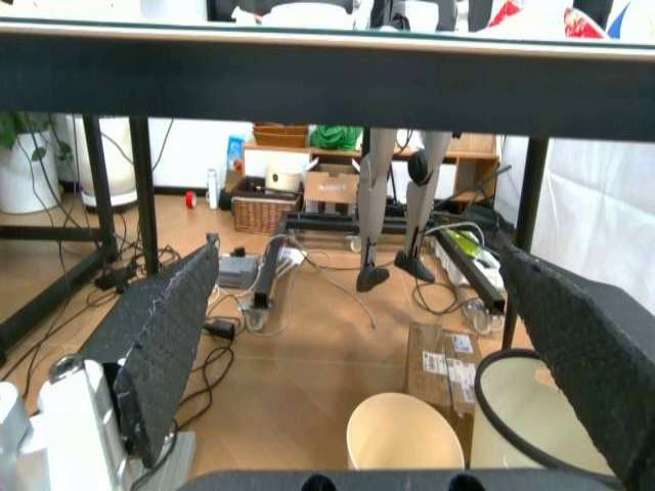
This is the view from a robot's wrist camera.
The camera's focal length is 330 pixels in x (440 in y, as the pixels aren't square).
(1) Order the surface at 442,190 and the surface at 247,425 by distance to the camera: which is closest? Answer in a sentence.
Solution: Between the surface at 442,190 and the surface at 247,425, the one that comes first in depth is the surface at 247,425.
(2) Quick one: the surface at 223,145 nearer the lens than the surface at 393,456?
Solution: No.
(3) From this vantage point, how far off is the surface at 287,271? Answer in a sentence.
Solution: Relative to the camera, the surface at 287,271 sits at a depth of 1.77 meters.
